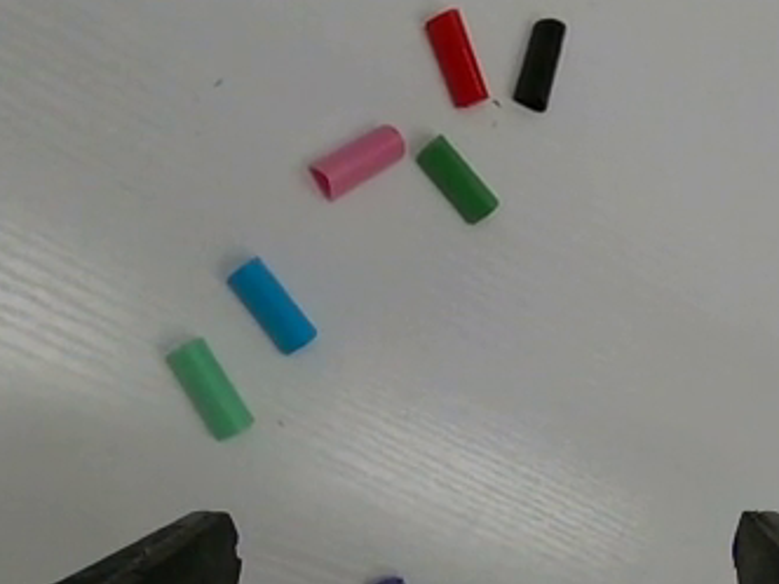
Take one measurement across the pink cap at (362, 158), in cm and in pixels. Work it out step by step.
True size ≈ 3.2 cm
Edges: (316, 184), (403, 137)
Size in the image = √((403 − 316)² + (184 − 137)²) = 99 px
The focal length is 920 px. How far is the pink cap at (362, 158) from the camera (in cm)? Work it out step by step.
Depth = focal length × true size ÷ size in the image = 920 × 3.2 ÷ 99 = 29.7 cm
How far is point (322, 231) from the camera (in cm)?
29.3
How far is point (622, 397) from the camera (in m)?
0.350
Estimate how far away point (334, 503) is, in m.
0.298
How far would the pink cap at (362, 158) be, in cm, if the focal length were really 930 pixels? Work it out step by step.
Depth = focal length × true size ÷ size in the image = 930 × 3.2 ÷ 99 = 30.1 cm
